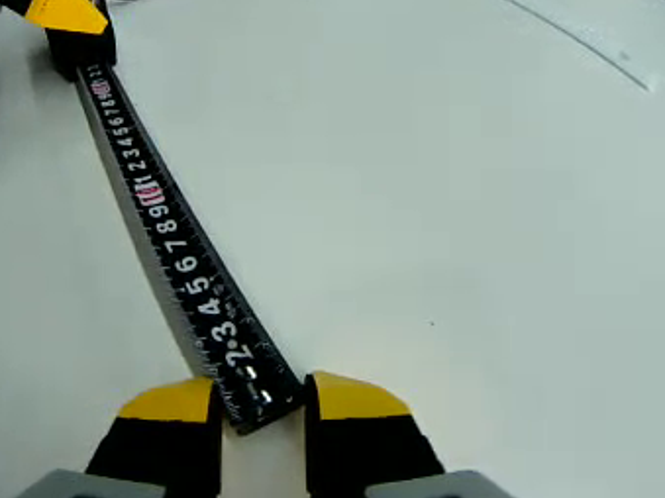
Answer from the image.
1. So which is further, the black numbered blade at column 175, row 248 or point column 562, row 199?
Point column 562, row 199 is the farther one.
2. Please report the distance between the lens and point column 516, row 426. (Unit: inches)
Estimated at 5.1 inches.
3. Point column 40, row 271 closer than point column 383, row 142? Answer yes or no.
yes
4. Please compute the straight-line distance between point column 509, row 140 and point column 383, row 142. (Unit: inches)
Just about 2.9 inches.
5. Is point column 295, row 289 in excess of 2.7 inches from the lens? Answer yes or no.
yes
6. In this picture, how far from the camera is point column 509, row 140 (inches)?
Its depth is about 8.2 inches.
